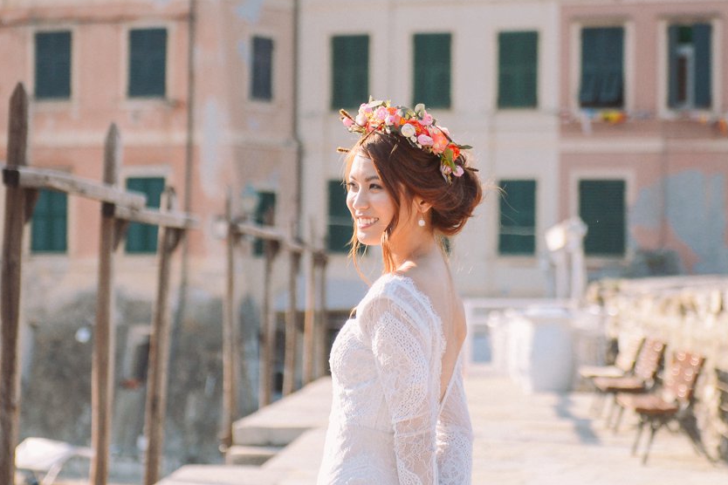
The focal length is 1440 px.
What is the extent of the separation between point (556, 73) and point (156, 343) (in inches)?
757

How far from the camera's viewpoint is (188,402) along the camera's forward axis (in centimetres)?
2848

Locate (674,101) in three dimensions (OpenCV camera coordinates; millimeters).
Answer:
(6235, -2831, 28772)

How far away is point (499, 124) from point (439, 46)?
6.84ft

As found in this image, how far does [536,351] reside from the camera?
16711 mm

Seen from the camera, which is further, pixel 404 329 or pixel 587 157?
pixel 587 157

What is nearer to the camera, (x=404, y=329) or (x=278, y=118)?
(x=404, y=329)

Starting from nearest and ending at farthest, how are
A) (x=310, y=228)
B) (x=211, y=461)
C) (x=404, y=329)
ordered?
(x=404, y=329) → (x=310, y=228) → (x=211, y=461)

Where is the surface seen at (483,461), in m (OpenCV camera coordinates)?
(0.88, 1.61, 10.63)

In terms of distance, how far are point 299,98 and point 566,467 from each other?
20.8 metres

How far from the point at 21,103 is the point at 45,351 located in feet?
75.2

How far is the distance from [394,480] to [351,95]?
1077 inches

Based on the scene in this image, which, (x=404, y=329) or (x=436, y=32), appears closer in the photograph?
(x=404, y=329)

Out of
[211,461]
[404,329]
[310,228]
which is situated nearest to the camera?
[404,329]

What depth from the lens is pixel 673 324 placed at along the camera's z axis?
13.3m

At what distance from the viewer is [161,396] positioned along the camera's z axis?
1159cm

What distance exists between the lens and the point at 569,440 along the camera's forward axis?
476 inches

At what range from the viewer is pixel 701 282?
18836mm

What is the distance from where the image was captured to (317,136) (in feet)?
99.6

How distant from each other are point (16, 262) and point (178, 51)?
22516 millimetres

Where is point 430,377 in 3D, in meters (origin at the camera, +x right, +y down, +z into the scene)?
(0.15, 0.30, 3.21)

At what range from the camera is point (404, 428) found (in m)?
3.20

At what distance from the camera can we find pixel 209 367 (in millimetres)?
28735
